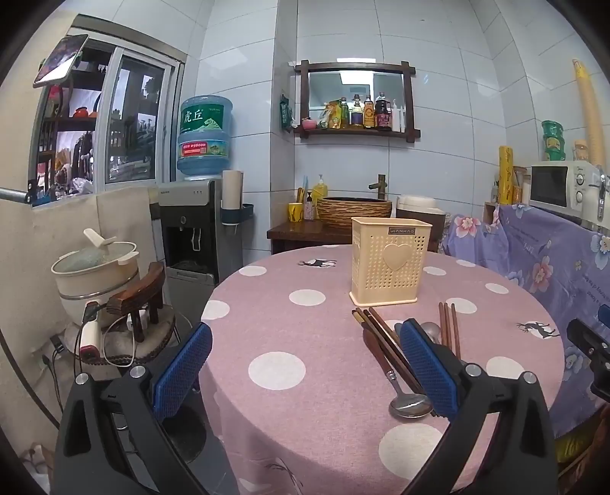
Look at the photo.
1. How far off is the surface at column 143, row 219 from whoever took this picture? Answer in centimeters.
87.9 cm
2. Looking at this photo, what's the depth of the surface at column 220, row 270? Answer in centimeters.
101.9 cm
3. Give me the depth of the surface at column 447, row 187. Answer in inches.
48.7 in
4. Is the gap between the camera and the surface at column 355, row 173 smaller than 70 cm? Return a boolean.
false
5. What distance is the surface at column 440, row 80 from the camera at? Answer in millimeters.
1014 mm
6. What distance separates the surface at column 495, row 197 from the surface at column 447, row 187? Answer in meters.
0.359 m
